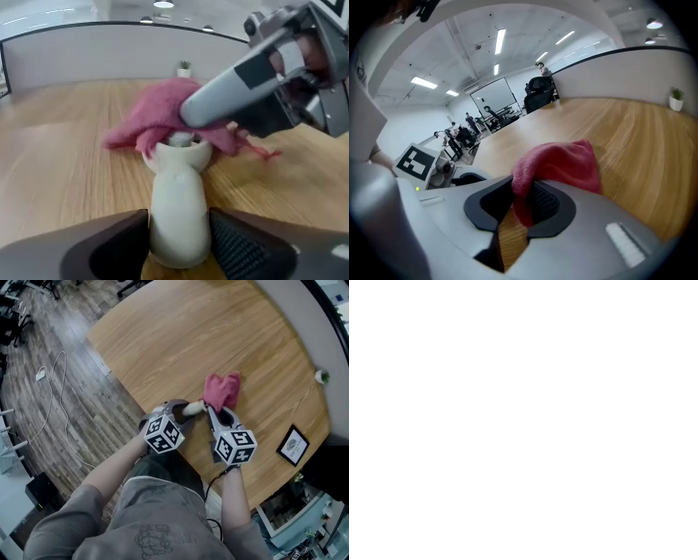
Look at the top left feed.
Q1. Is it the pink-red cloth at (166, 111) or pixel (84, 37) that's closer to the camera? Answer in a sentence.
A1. It looks like the pink-red cloth at (166, 111) is nearer.

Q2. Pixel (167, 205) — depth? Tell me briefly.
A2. Somewhere near 97 mm.

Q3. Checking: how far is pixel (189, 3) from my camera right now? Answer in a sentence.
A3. It's roughly 4561 mm from the lens.

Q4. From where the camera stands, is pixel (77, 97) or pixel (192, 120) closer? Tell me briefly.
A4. Closer: pixel (192, 120)

